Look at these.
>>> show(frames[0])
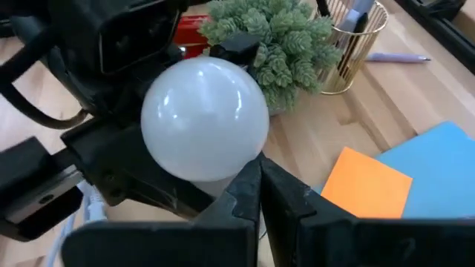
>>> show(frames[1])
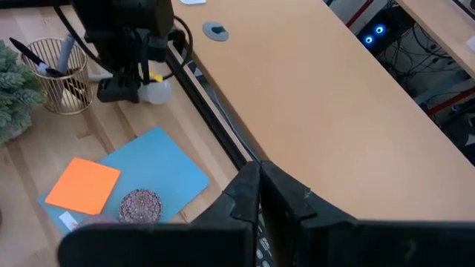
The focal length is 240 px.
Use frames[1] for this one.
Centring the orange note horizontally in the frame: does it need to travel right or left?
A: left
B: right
B: right
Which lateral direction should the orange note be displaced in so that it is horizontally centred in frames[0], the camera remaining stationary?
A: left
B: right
A: left
